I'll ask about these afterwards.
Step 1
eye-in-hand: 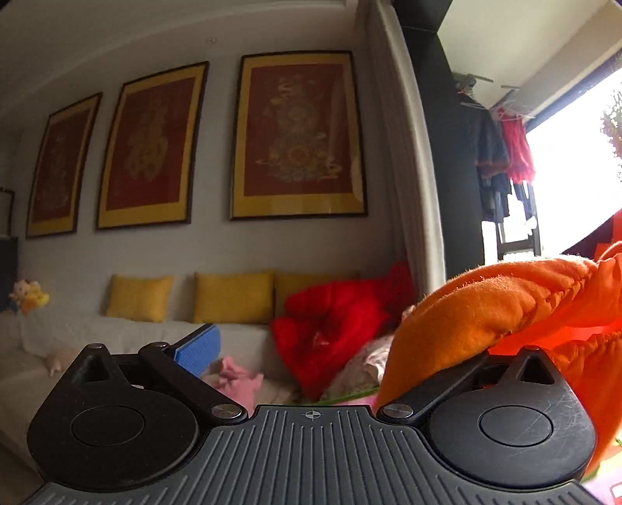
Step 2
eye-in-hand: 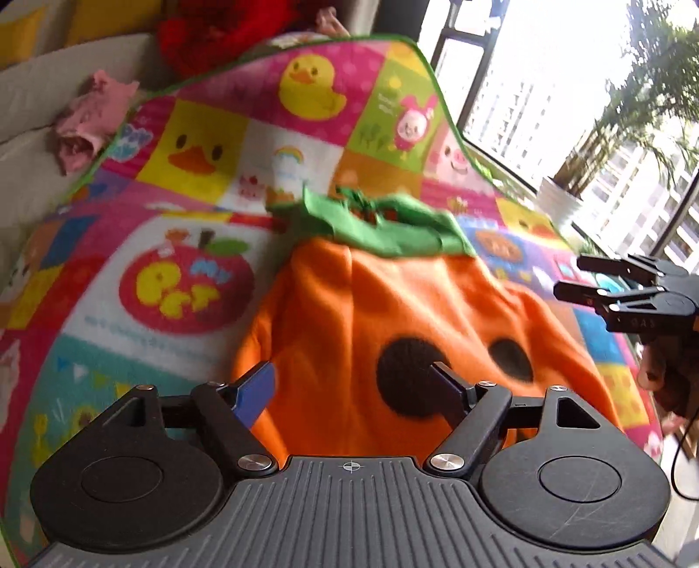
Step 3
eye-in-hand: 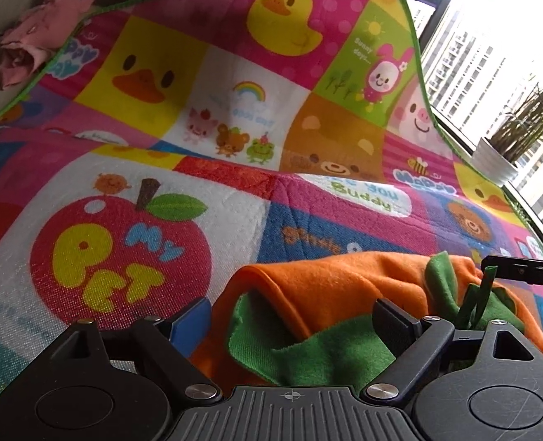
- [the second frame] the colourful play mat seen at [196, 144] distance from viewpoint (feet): 1.8
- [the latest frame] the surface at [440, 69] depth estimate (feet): 7.4
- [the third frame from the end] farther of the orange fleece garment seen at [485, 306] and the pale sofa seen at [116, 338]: pale sofa
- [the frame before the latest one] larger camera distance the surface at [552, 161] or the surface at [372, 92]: surface at [552, 161]
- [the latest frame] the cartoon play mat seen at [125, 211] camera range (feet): 0.7
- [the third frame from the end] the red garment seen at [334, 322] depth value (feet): 3.4
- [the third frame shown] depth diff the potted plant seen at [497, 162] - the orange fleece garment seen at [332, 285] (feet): 4.0
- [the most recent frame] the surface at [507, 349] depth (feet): 0.2
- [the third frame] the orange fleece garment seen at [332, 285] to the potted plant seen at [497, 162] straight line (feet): 5.8
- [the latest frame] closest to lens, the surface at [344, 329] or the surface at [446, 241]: surface at [344, 329]
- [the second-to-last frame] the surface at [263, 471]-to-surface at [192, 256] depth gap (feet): 0.8
